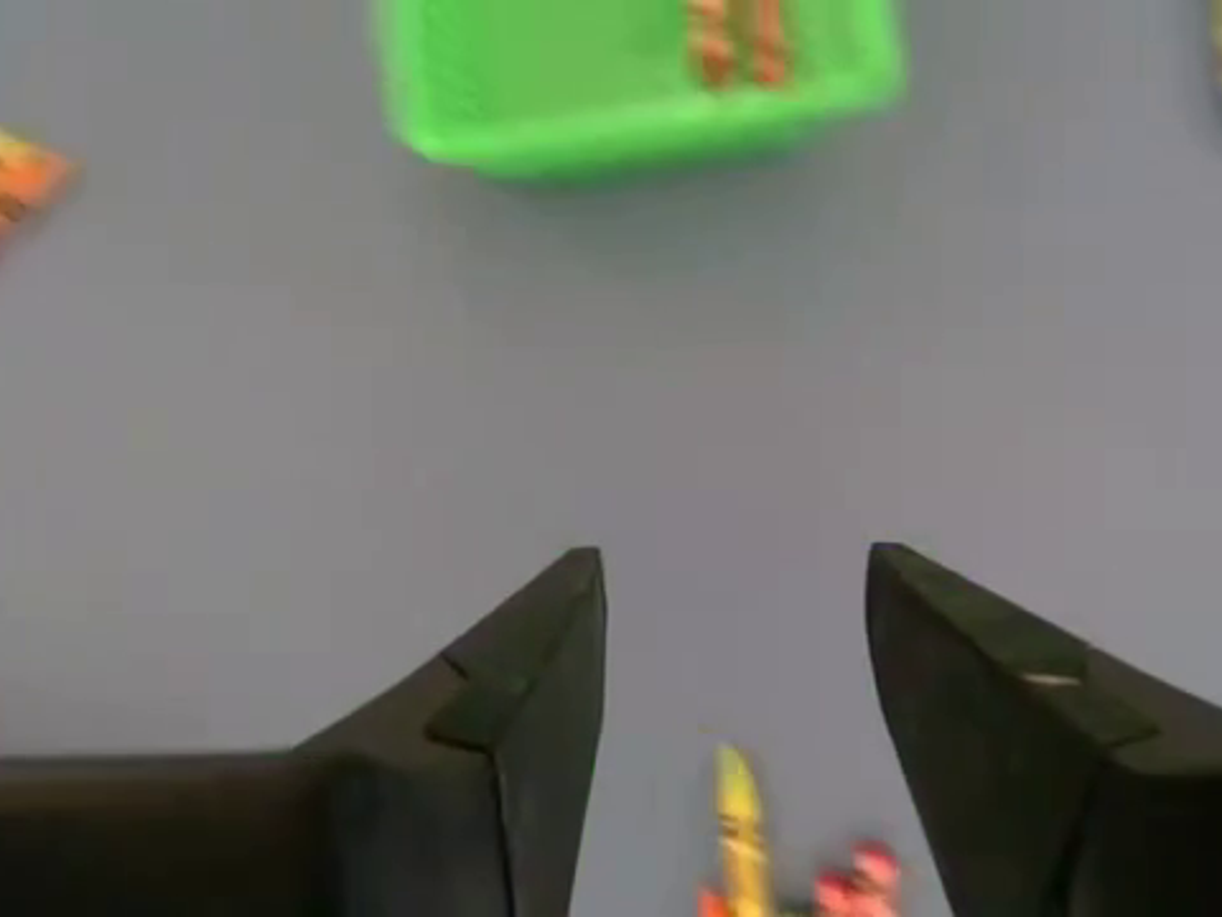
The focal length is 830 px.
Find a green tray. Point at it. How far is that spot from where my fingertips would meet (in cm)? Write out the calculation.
Where the fingertips would meet: pixel (734, 594), depth ≈ 10.9 cm
Green tray: pixel (540, 87), depth ≈ 23.7 cm
Ahead = object depth - fingertip depth = 23.7 - 10.9 = 12.8 cm
Right of the fingertips ≈ -4.3 cm
Down from the fingertips ≈ -12.4 cm
Total distance = sqrt(ahead^2 + right^2 + down^2) = sqrt(12.8^2 + (-4.3)^2 + (-12.4)^2) = 18.3 cm
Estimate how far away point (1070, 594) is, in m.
0.23
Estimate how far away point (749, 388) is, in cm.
23.7
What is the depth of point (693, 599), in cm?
23.3
